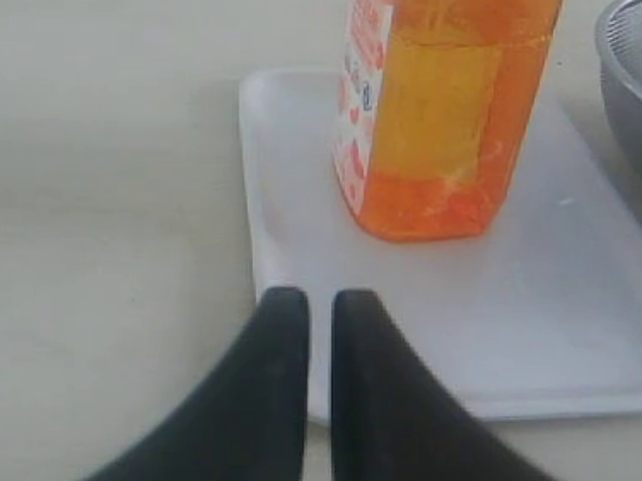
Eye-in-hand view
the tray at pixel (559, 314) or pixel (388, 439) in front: Pixel (388, 439).
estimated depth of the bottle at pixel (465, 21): 0.335 metres.
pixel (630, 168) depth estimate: 0.477 metres.
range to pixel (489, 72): 0.350 metres.
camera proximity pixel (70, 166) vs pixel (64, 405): Pixel (64, 405).
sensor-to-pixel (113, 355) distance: 0.342 metres.
